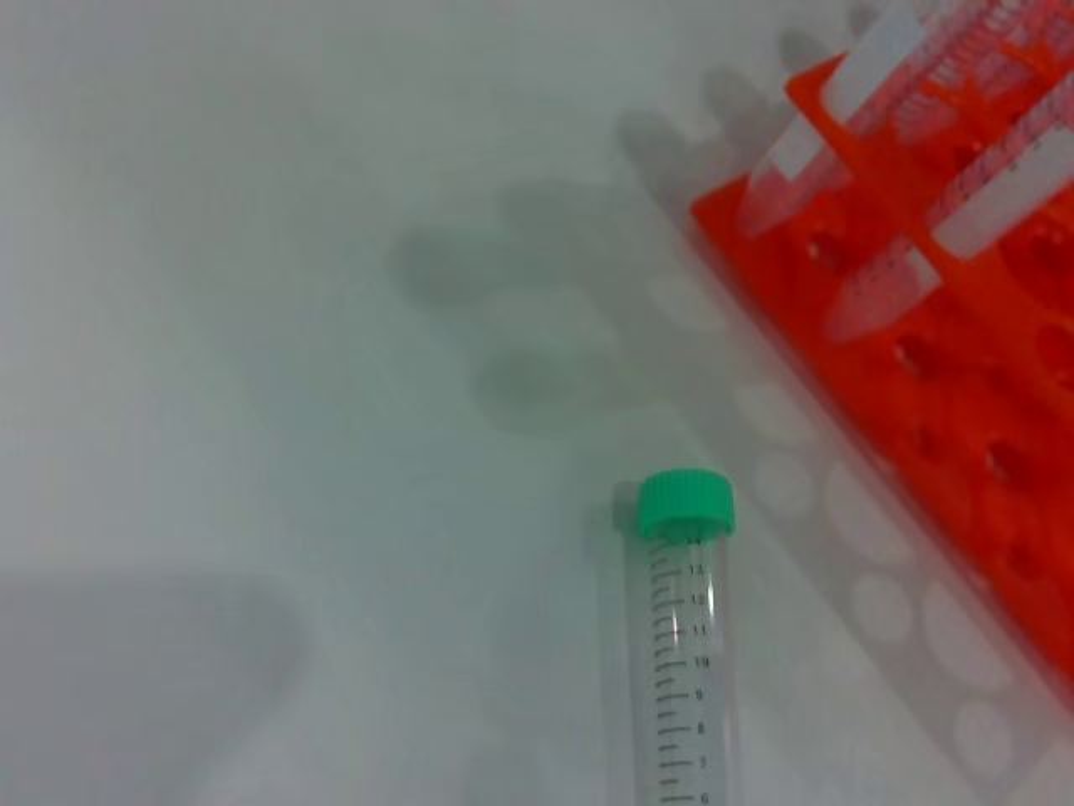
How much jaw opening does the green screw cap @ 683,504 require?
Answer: The width of the green screw cap @ 683,504 is 2 centimetres.
